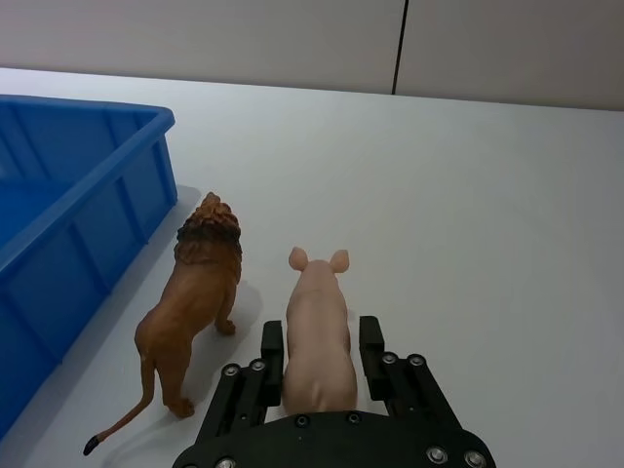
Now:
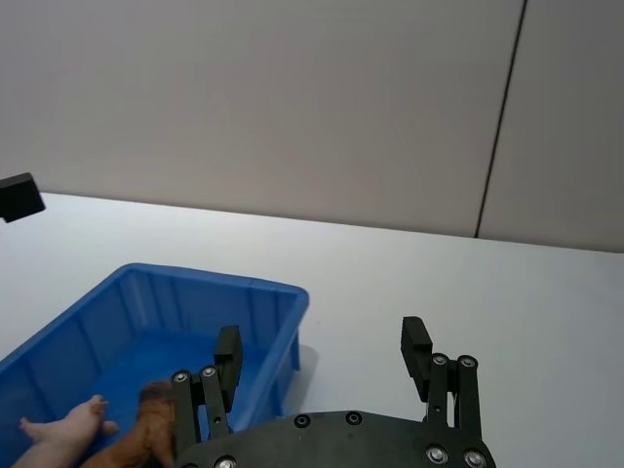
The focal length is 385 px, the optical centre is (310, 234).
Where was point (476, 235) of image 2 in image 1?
[393, 92]
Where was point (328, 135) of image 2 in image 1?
out of view
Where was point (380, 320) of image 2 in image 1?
[275, 163]
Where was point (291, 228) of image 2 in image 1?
[192, 90]
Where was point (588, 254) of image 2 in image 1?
[498, 107]
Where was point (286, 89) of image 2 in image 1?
out of view
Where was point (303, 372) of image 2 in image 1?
[181, 209]
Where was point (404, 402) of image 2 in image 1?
[285, 227]
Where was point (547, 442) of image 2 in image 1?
[423, 250]
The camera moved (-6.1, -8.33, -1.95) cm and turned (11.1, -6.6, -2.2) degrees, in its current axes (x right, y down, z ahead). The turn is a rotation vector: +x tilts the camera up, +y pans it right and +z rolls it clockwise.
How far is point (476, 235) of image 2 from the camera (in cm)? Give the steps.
Match in image 1: (393, 92)
Lens distortion: small
Without the rotation = (393, 92) rotated by (-11.1, 6.6, 2.2) degrees = (439, 173)
Disparity in y = 173 − 235 = -62 px
Pixels from centre = 173 − 234 = -61 px
Depth = (focal length × move down − pixels from centre × move ahead) / disparity = (385 × (-8.33) − (-61) × (-1.95)) / (-62) = (-3207.05 − 118.95) / (-62) = -3326 / (-62) = 53.6 cm
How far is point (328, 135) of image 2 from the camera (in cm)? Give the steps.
Match in image 1: out of view, so can't triangulate
Estimated depth ≈ 52.2 cm
